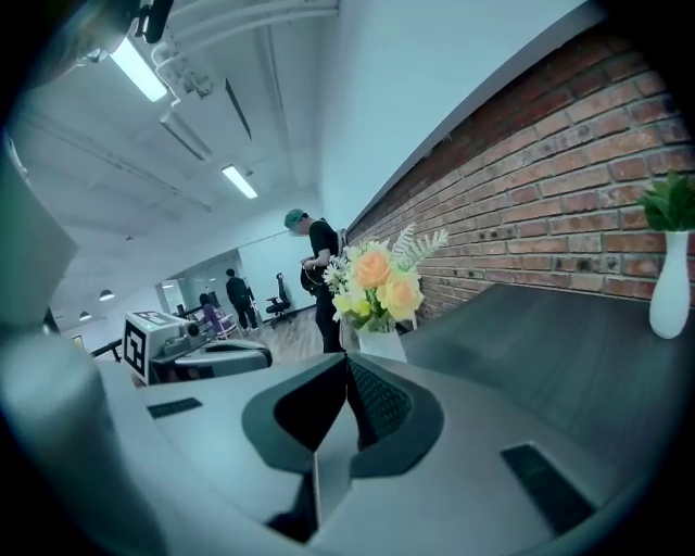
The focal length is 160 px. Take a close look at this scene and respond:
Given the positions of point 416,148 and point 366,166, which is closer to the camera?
point 416,148

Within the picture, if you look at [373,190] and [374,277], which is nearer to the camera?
[374,277]

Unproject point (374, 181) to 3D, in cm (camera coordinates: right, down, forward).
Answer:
(20.4, -69.4, 113.0)

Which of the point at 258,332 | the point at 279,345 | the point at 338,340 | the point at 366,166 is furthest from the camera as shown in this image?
the point at 258,332

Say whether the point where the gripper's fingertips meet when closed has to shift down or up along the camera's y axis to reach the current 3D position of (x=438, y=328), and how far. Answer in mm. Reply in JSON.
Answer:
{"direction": "down", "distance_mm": 126}

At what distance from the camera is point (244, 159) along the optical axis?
223.9 cm

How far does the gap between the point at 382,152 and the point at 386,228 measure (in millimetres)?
743

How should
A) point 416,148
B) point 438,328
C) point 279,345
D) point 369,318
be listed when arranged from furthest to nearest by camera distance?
point 279,345 → point 416,148 → point 438,328 → point 369,318

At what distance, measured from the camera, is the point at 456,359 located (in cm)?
32.0

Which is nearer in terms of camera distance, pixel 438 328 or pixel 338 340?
pixel 438 328

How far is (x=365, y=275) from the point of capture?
0.158m

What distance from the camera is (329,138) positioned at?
1.664 meters

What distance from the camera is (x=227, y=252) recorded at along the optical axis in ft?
12.192

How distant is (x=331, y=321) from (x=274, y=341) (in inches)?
75.57

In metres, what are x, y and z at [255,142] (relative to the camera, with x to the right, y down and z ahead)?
(-1.467, -2.099, 1.989)

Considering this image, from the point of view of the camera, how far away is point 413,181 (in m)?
0.926

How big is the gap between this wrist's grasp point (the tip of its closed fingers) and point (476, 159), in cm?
84.2

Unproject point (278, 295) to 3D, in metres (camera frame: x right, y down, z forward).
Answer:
(-1.784, 0.585, 4.024)

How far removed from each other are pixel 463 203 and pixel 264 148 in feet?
10.110

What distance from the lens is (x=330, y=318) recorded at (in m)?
1.457

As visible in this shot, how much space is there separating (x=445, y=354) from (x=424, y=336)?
0.368 feet

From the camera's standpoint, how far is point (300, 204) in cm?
401.0

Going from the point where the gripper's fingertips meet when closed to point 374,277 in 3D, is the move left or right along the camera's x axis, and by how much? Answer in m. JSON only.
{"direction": "right", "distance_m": 0.032}

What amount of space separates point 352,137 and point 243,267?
3.989 m

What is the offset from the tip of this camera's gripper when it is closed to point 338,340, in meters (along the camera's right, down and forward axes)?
(-0.082, 0.617, 1.448)

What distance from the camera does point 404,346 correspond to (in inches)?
17.71

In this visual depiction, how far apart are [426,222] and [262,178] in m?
3.677
